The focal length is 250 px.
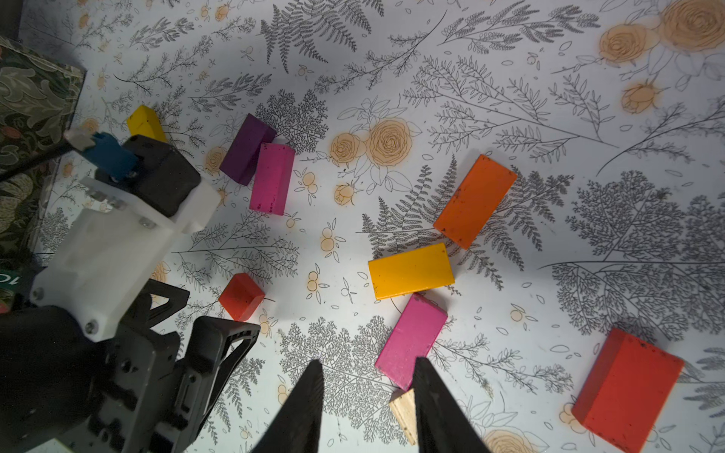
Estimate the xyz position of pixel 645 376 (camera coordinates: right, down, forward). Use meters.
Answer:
(0.164, 0.081, 0.149)

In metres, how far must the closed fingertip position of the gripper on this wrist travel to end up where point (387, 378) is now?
0.124

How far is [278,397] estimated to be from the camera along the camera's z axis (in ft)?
0.744

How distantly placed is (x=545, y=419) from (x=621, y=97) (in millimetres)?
214

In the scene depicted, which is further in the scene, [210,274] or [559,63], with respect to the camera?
[210,274]

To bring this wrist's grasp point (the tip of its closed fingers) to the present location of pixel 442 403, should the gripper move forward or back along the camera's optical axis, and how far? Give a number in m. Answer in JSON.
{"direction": "back", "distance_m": 0.024}

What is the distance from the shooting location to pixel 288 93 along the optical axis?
10.04 inches

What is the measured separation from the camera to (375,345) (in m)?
0.207

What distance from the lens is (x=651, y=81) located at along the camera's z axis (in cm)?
17.3

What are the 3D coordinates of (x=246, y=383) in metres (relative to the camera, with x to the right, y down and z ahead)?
(-0.112, 0.135, 0.237)

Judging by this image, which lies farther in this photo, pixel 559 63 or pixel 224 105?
pixel 224 105

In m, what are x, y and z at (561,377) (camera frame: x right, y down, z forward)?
(0.132, 0.094, 0.171)

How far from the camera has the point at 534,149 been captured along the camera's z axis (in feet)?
0.620

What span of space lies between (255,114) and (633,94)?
313mm

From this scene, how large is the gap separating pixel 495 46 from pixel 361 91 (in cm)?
11.3

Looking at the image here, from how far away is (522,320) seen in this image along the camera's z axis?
0.594 ft

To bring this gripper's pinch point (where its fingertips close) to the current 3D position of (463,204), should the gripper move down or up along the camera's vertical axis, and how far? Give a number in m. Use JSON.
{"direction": "up", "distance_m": 0.067}

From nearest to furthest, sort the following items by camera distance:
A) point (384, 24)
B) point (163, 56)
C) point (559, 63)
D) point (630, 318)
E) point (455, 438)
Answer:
point (455, 438) → point (630, 318) → point (559, 63) → point (384, 24) → point (163, 56)

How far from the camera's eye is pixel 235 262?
0.254m

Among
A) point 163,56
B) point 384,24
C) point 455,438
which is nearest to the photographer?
point 455,438

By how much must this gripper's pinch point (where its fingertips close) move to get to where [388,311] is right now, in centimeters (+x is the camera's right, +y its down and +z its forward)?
(1.8, 1.3, 11.2)

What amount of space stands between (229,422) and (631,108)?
40.3cm

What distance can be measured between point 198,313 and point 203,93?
0.225 meters

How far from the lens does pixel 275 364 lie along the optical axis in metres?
0.231

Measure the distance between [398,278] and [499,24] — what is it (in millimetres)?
206

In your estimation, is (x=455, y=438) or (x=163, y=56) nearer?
(x=455, y=438)

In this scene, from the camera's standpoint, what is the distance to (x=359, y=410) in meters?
0.206
